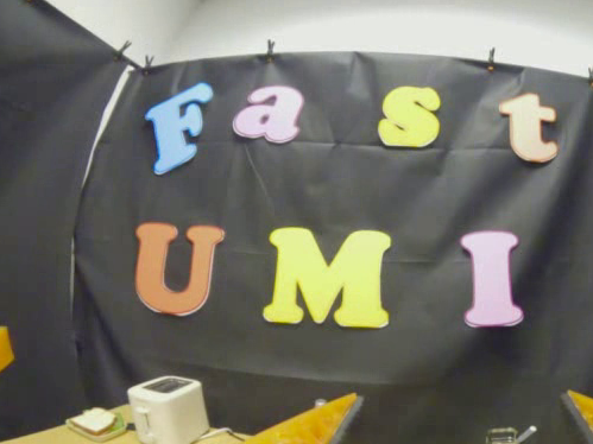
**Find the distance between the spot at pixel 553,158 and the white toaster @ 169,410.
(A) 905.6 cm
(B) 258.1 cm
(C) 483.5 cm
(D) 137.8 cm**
(D) 137.8 cm

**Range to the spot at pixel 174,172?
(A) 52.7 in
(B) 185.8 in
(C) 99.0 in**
(A) 52.7 in

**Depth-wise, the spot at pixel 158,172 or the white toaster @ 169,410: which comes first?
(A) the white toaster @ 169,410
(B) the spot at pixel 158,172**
(A) the white toaster @ 169,410

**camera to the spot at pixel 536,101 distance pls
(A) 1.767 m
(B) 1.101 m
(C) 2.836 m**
(B) 1.101 m

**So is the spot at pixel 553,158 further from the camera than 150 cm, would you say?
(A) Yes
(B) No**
(B) No

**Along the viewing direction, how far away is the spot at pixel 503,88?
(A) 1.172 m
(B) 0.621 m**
(A) 1.172 m

